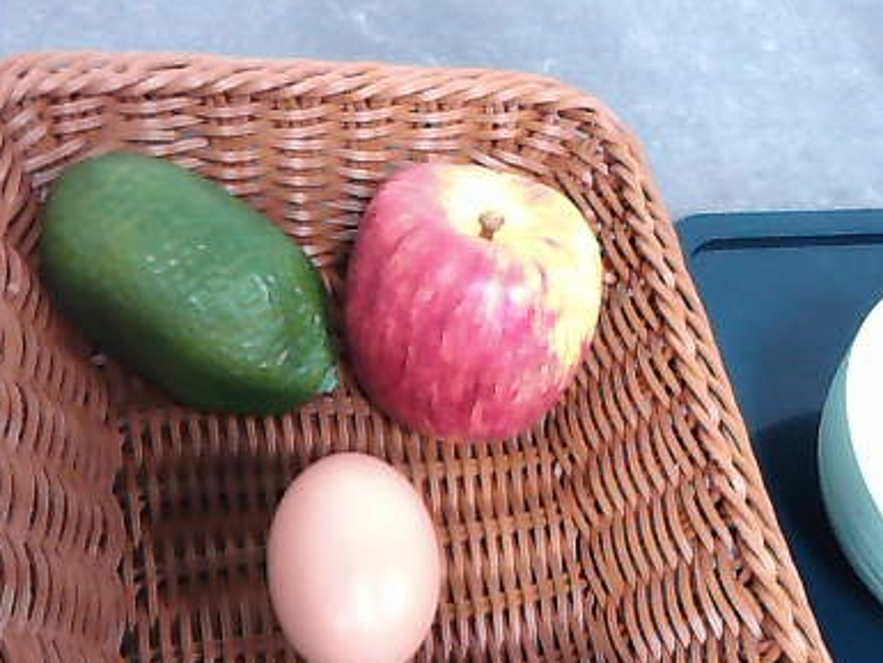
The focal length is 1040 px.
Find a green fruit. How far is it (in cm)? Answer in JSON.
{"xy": [168, 269], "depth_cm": 25.9}
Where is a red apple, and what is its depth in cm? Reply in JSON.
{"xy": [473, 292], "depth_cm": 26.1}
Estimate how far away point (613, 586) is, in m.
0.30
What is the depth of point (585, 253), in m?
0.28
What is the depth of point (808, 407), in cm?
38.0
